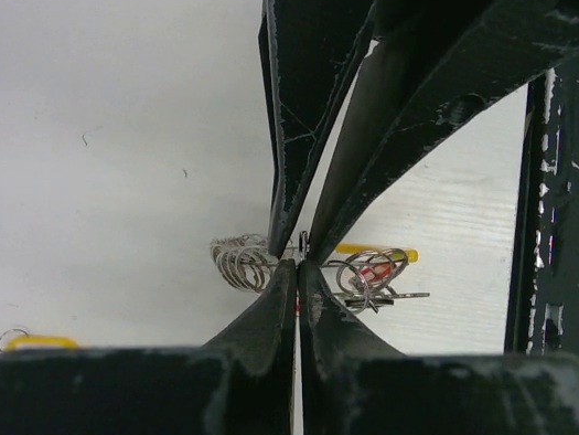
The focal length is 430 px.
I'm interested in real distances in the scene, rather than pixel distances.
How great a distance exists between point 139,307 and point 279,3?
255 millimetres

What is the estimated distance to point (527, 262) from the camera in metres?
0.277

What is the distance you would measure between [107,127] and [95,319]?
0.437ft

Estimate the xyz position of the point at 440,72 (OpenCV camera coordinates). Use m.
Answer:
(0.028, -0.027, 0.077)

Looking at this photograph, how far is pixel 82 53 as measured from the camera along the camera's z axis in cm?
32.0

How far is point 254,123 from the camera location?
30.4cm

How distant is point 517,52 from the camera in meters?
0.069

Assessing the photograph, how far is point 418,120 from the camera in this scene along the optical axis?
9.1 cm

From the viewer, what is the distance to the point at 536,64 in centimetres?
7.1

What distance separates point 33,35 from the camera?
325 millimetres

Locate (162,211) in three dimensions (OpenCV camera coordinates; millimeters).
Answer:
(-87, -4, 297)

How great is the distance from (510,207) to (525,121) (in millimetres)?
62

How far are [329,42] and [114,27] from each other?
0.302m

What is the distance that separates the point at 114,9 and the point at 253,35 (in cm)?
10.9

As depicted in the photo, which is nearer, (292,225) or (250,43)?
(292,225)

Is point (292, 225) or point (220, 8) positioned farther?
point (220, 8)

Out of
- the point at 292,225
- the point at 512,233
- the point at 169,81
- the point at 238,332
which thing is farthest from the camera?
the point at 169,81

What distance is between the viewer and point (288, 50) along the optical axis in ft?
0.267

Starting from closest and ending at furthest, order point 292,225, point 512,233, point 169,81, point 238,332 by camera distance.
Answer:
1. point 238,332
2. point 292,225
3. point 512,233
4. point 169,81

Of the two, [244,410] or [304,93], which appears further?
[304,93]

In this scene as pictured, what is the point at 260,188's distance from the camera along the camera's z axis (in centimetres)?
29.6

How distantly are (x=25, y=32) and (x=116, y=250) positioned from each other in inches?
7.20

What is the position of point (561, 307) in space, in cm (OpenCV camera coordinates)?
(17.6, 5.8, 27.0)
